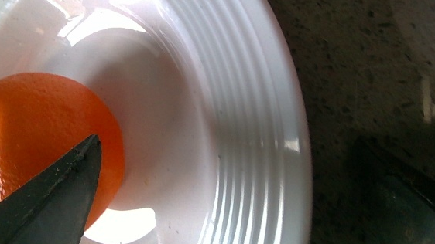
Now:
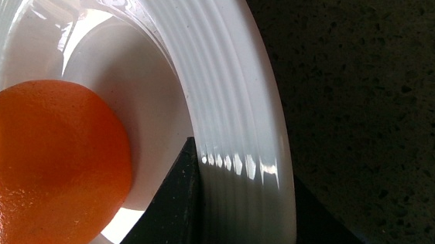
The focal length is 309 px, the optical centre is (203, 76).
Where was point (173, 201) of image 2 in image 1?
on the gripper
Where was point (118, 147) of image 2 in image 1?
[119, 144]
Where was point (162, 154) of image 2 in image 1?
[160, 155]
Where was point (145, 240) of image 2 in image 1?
on the gripper
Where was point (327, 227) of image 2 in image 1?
on the gripper
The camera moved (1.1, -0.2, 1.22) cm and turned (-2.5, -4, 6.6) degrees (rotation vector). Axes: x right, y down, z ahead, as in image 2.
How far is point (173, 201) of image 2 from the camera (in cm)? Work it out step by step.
Match in image 1: it moves with the camera, so can't triangulate
Depth ~ 7.2 cm
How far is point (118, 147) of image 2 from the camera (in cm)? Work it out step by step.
Match in image 1: (119, 144)
Lens distortion: small
Corrected for the turn = (119, 144) rotated by (2.5, 4, -6.6) degrees = (150, 137)
Shift in x = 150 - 118 = 32 px
Pixels from centre = 150 - 203 = -53 px
Depth = (focal length * move right - pixels from centre * move ahead) / shift = (309 * 1.1 - (-53) * 1.22) / 32 = (339.9 - (-64.66)) / 32 = 404.56 / 32 = 12.6 cm
